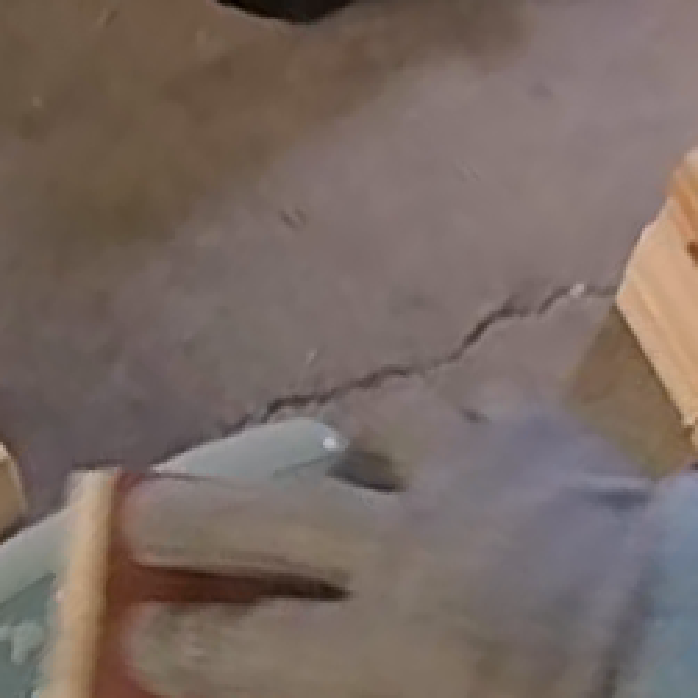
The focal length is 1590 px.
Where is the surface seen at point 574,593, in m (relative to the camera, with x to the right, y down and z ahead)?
(0.049, 0.054, 0.357)

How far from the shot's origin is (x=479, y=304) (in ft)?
3.20

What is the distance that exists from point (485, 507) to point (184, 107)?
0.69 metres

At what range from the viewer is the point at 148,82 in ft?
3.41

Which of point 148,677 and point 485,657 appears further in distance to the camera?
point 148,677

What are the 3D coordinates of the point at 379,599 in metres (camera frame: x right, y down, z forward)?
(0.007, 0.057, 0.364)

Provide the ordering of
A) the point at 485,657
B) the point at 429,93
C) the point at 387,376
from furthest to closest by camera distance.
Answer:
the point at 429,93
the point at 387,376
the point at 485,657

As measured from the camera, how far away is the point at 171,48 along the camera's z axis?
105.6cm

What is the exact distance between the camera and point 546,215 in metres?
1.01

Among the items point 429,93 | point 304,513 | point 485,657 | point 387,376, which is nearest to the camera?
point 485,657

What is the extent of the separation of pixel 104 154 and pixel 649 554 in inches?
27.66

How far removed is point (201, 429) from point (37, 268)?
0.16 meters

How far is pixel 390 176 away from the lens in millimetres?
1018

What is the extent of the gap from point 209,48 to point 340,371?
0.25 metres

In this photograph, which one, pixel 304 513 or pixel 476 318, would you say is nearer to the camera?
pixel 304 513

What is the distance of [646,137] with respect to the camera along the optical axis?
3.436 ft

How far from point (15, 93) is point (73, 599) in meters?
0.69

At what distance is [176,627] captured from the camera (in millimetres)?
392

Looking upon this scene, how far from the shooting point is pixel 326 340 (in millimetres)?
963

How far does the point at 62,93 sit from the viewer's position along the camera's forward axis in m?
1.03

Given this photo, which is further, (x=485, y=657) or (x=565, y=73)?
(x=565, y=73)

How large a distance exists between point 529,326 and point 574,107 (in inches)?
6.77

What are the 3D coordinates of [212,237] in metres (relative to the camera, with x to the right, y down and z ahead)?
(-0.085, -0.069, 0.989)
